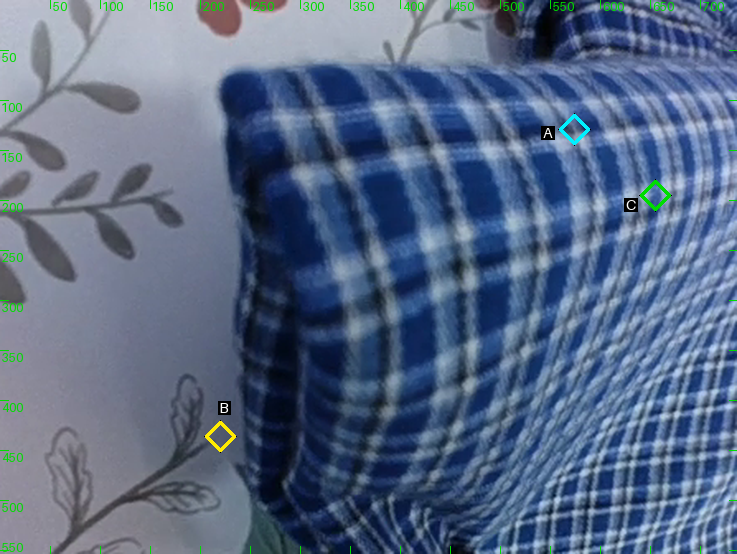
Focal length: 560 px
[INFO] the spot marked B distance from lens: 7.8 cm.
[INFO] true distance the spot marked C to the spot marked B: 6.8 cm.
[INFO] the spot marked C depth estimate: 6.3 cm.
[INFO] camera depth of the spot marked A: 5.9 cm.
